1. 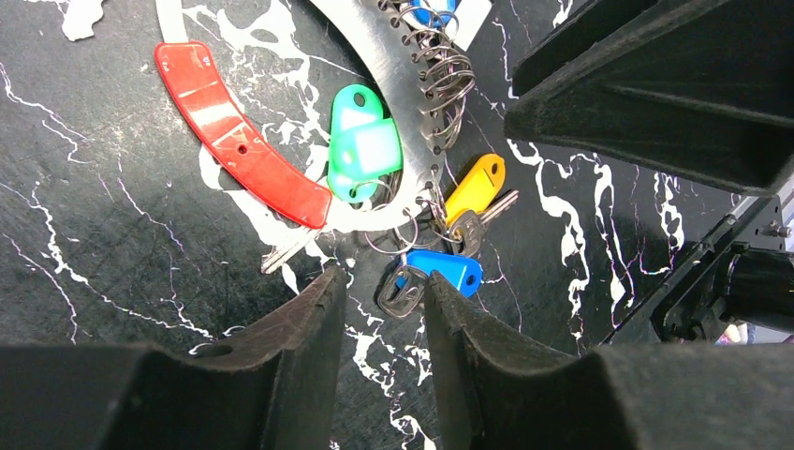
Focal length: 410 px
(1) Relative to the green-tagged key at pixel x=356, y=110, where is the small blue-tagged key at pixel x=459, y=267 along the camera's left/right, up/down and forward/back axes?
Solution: right 1.9 inches, down 2.7 inches, forward 1.2 inches
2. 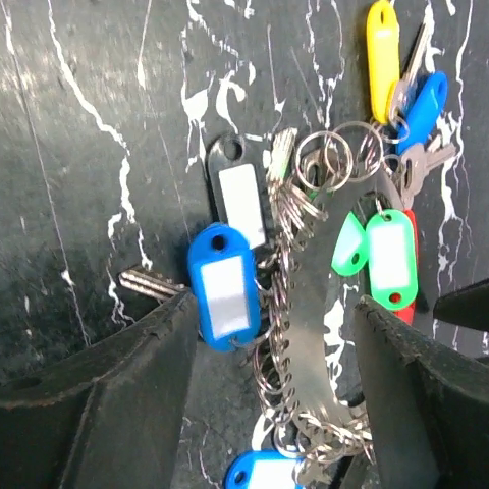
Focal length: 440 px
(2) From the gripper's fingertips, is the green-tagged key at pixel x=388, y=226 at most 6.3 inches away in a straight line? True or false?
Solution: true
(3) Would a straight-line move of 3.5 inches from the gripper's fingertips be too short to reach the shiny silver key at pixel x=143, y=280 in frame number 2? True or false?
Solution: false
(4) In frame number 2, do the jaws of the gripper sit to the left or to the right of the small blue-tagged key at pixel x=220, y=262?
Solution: right
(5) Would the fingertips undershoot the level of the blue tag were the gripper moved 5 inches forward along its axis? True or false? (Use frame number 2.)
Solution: false
